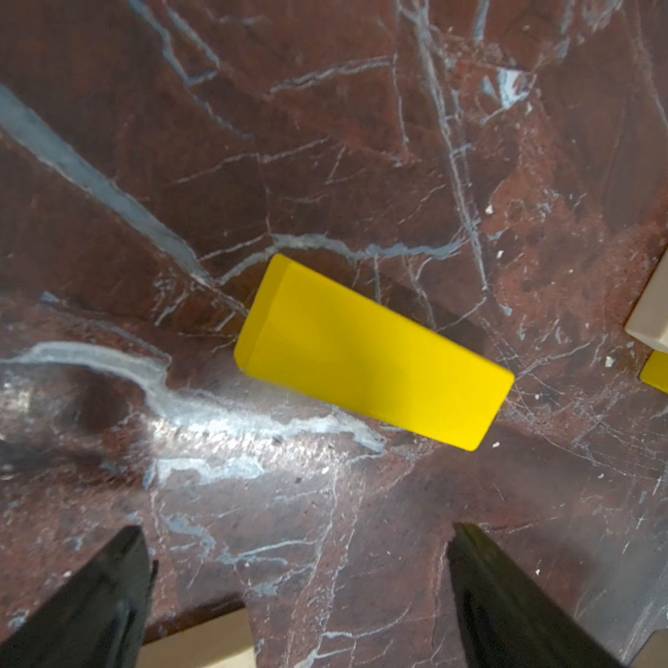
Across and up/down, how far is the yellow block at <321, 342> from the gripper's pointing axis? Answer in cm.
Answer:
0.6 cm right; 4.2 cm up.
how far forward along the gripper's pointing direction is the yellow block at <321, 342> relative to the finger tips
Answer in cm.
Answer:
2.4 cm.
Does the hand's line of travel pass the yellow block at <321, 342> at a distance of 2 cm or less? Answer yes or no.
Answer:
No.
